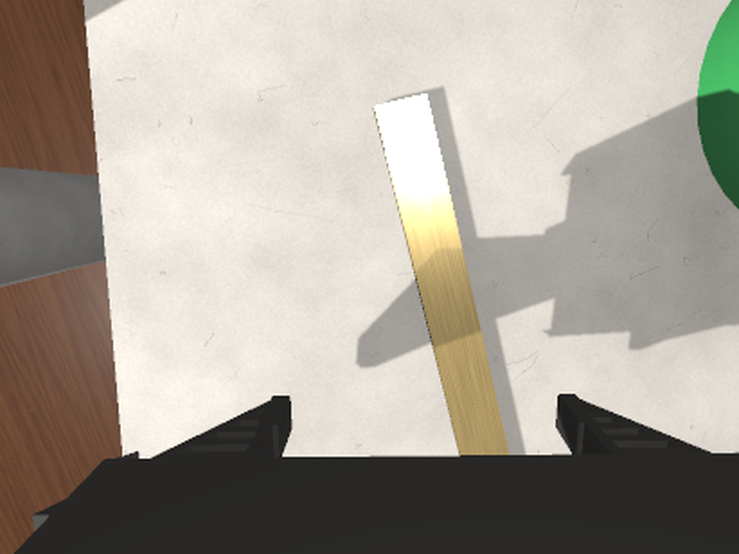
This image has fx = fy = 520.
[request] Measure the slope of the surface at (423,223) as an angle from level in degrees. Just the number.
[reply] 0
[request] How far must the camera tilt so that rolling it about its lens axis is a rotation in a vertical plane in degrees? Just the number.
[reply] 81
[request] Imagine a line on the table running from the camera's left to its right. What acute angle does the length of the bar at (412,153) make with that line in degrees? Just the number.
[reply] 75
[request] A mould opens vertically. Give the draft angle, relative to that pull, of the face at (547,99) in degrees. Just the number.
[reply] 90
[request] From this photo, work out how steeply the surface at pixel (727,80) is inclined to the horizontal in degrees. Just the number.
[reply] 90
